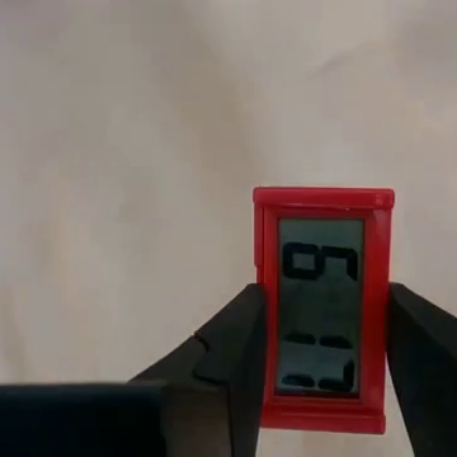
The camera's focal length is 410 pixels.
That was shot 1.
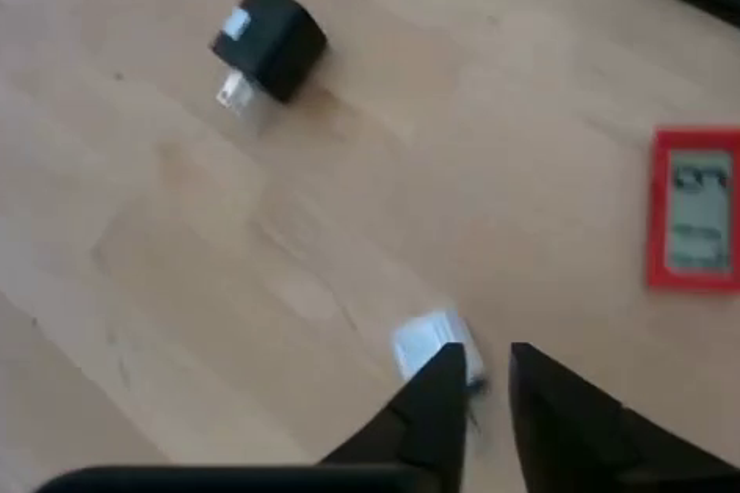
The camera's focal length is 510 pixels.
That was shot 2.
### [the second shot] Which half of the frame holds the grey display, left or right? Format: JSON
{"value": "right"}

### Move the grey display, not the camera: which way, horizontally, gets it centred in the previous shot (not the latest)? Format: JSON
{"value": "left"}

